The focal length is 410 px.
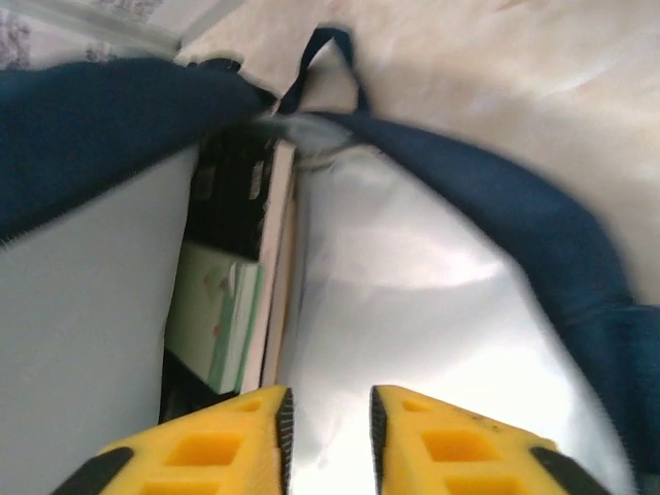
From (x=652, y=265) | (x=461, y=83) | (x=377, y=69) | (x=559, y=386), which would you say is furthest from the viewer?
(x=377, y=69)

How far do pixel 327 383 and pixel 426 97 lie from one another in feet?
0.686

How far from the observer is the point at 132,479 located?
56 mm

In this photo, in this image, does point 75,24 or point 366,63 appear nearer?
point 366,63

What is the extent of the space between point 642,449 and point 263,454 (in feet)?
0.449

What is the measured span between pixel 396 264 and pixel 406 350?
0.177 feet

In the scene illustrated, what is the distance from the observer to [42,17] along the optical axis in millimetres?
524

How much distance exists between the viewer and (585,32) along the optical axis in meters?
0.193

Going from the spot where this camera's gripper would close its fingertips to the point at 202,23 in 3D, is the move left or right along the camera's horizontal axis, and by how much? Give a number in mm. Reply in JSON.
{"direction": "left", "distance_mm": 169}

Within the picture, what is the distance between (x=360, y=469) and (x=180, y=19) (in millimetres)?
602

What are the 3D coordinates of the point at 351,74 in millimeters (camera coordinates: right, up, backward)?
(16, 135, -308)

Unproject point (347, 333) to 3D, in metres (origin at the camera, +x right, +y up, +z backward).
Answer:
(0.012, -0.058, -0.287)

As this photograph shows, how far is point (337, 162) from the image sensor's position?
0.287 meters

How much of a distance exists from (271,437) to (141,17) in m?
0.665

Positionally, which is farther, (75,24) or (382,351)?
(75,24)

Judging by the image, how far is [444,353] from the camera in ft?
0.767

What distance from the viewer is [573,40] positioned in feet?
0.643

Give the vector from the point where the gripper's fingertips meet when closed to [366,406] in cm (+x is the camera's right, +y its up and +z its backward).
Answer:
(2.4, -6.9, -17.8)

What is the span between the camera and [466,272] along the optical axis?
228 mm

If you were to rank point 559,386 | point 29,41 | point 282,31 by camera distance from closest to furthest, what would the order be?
point 559,386 < point 282,31 < point 29,41

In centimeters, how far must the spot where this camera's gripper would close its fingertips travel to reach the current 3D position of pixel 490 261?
15.6

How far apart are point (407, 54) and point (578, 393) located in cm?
22.6

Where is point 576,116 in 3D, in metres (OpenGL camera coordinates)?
(0.120, 0.066, -0.195)

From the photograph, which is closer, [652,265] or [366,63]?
[652,265]

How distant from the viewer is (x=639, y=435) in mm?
132

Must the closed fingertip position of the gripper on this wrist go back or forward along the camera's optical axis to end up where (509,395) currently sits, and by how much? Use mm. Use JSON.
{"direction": "forward", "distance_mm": 120}

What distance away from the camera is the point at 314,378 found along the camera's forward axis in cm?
30.5
